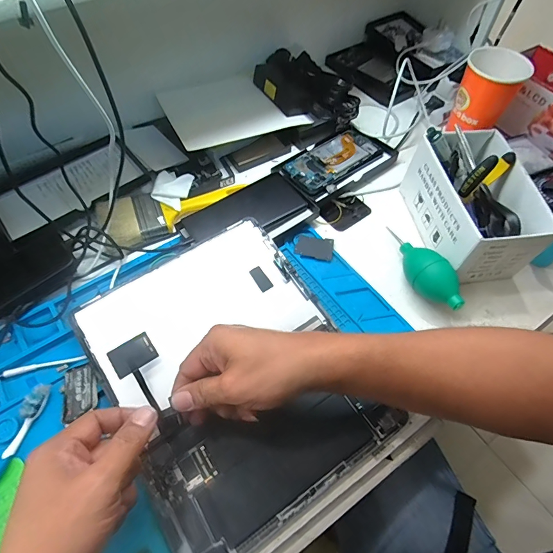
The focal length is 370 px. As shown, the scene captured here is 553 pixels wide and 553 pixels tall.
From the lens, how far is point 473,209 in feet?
1.525

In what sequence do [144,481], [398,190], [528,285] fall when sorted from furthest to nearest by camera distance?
[398,190] > [528,285] > [144,481]

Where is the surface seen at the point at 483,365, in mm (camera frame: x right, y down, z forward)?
(159, 68, 281)

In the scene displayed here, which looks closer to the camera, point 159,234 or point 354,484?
point 354,484

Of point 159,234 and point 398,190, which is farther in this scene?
point 398,190

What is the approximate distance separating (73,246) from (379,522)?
521 millimetres

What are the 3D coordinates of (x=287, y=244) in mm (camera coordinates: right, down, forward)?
(15, -43, 490)

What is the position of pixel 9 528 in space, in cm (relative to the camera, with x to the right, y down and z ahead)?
(-17.1, 16.1, 23.5)

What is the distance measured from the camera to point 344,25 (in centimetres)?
72.3

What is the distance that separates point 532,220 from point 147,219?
0.481 m

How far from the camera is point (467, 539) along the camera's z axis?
0.448m

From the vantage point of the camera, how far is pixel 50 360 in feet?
1.317

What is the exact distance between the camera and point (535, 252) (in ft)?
1.380

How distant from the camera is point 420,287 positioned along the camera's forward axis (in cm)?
43.9

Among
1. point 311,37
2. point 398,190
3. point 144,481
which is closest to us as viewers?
point 144,481

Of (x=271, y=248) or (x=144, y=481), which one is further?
(x=271, y=248)

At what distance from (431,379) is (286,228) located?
0.282m

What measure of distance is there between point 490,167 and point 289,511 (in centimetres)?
40.8

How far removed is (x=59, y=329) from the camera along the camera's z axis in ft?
1.364

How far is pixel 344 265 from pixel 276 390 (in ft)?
0.781

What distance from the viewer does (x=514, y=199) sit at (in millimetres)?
468

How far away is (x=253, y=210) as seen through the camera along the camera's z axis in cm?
50.2

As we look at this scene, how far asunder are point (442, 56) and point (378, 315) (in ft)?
1.893
